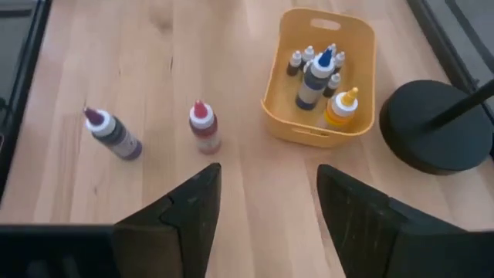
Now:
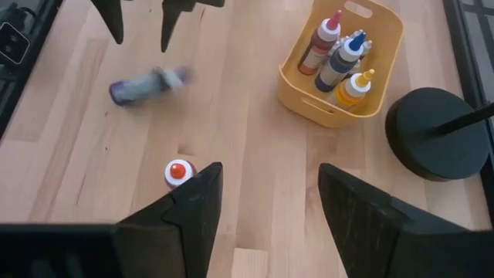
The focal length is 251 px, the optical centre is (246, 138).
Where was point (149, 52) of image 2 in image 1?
[127, 114]
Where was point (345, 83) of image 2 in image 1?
[331, 105]
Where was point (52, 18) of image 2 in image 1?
[23, 104]
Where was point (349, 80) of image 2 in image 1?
[334, 101]
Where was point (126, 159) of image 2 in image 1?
hidden
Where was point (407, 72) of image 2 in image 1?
[389, 71]
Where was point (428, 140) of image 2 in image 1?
[429, 136]
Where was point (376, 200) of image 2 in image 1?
on the gripper
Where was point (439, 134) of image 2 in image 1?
[438, 127]
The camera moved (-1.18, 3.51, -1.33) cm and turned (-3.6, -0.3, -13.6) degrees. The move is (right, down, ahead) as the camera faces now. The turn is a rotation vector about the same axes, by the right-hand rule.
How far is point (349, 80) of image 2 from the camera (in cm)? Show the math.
Match in image 1: (334, 101)
Lens distortion: small
Without the rotation = (334, 101) rotated by (3.6, 0.3, 13.6) degrees = (344, 107)
Parallax in y = 107 - 80 = 27 px
Pixels from centre = 107 - 138 = -31 px
Depth = (focal length * move down - pixels from centre * move ahead) / parallax = (251 * 3.51 - (-31) * (-1.33)) / 27 = (881.01 - 41.23) / 27 = 839.78 / 27 = 31.1 cm
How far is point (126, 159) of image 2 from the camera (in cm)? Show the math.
Match in image 1: hidden, so can't triangulate
Estimated depth: about 34.4 cm
